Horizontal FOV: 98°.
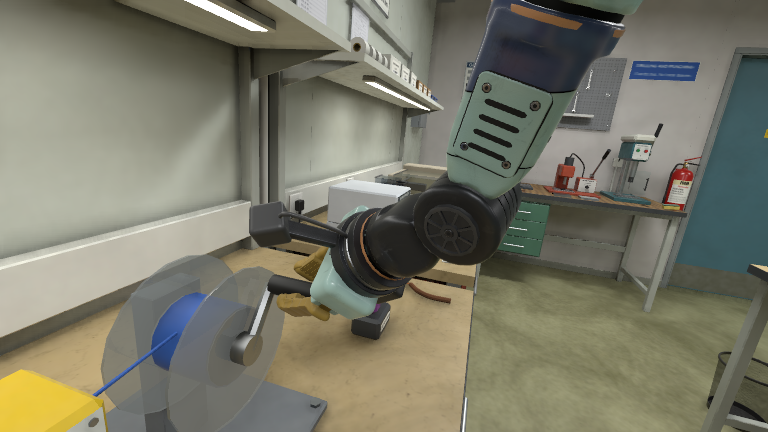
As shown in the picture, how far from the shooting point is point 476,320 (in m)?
2.373

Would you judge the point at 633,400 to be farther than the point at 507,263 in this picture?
No

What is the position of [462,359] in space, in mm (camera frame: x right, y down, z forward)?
(148, 270, 627)

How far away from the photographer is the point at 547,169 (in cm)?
332.6

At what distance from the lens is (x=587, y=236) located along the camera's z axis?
3351 millimetres

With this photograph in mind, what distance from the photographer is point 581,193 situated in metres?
2.855

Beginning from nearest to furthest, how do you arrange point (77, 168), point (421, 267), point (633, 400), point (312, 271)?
1. point (421, 267)
2. point (312, 271)
3. point (77, 168)
4. point (633, 400)

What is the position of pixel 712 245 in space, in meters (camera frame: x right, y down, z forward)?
(3.068, 0.276, 3.116)

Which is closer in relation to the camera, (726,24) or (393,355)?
(393,355)

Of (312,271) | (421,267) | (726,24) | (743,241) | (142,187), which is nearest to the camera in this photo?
(421,267)

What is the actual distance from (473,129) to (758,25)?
413.6cm

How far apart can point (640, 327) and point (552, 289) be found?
66.9 centimetres

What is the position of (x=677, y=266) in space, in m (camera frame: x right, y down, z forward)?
(2.845, 0.490, 3.234)

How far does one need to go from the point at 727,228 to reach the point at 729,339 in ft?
3.917

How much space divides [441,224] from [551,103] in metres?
0.079

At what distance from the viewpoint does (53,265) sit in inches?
21.79

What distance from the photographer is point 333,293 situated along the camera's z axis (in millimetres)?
244

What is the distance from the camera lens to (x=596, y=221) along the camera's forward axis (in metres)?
3.298

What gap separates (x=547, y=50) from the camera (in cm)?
12.4

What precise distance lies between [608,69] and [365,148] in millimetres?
2503

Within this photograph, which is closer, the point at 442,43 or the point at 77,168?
the point at 77,168

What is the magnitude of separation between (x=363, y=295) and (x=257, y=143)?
34.35 inches

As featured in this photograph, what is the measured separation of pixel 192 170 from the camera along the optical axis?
839mm
